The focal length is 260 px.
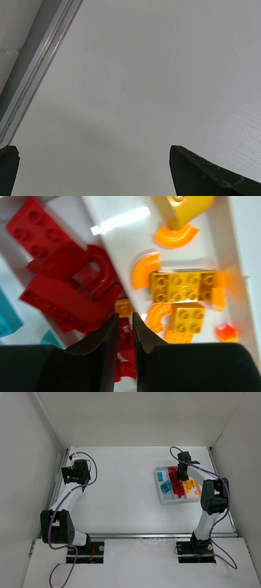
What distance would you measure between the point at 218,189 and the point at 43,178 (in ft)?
0.858

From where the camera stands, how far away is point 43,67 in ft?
1.098

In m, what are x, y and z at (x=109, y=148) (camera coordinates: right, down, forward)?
(-0.025, 0.059, 0.291)

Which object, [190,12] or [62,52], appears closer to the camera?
[190,12]

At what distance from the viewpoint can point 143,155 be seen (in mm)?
282

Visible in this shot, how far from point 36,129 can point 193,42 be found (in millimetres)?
214

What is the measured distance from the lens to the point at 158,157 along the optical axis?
279mm

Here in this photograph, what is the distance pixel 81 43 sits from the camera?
1.063 ft

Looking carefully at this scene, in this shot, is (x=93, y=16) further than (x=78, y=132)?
Yes

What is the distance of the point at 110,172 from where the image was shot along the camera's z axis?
286 millimetres

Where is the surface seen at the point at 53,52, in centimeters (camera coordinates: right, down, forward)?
(-10.2, -5.9, 33.2)

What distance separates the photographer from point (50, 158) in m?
0.303

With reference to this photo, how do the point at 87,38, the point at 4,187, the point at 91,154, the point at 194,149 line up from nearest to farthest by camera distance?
1. the point at 4,187
2. the point at 194,149
3. the point at 91,154
4. the point at 87,38

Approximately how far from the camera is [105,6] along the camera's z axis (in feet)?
1.073

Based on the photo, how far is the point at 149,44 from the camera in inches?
12.04

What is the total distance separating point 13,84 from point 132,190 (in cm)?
25.8

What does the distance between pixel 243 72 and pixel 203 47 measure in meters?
0.049

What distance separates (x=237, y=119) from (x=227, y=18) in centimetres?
10.9

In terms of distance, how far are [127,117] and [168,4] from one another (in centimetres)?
13.9

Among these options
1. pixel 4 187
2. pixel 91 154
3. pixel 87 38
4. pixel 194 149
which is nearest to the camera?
pixel 4 187

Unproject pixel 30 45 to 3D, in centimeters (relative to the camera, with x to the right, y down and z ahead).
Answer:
(-15.9, -8.4, 40.1)

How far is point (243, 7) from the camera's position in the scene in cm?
29.3

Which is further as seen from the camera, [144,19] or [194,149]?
[144,19]
